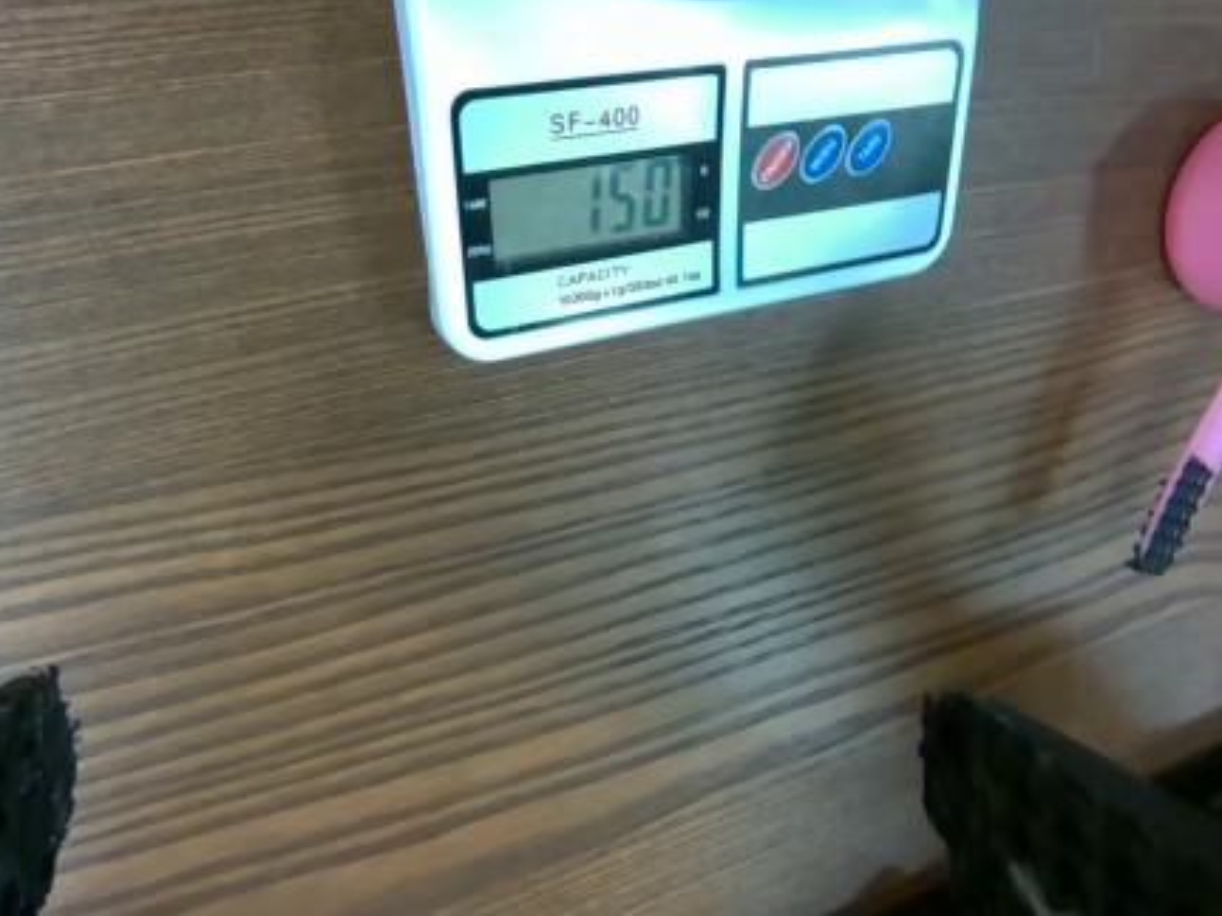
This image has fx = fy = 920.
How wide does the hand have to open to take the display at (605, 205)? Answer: 1.8 cm
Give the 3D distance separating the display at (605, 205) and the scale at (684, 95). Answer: 3.1 cm
